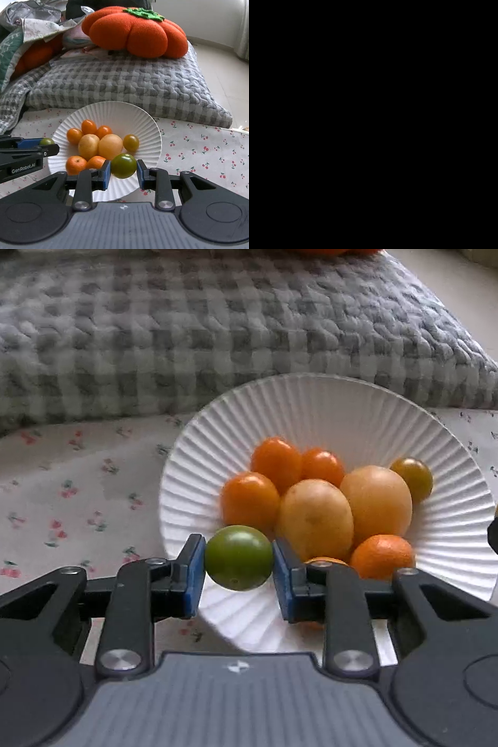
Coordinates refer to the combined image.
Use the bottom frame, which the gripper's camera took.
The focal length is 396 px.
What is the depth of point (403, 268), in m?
0.433
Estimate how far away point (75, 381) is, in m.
0.278
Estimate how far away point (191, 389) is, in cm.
29.8
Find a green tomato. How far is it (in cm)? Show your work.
Position in the image: (239, 557)
Endpoints: (239, 526), (239, 591)
Apparent size = 591 - 526 = 65 px
Actual size: about 2.6 cm
Distance from the camera = focal length * actual size / apparent size = 396 * 2.6 / 65 = 15.8 cm
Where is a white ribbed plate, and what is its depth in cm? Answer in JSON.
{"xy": [355, 411], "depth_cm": 28.2}
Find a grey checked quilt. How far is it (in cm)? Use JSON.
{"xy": [171, 342], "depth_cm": 28.9}
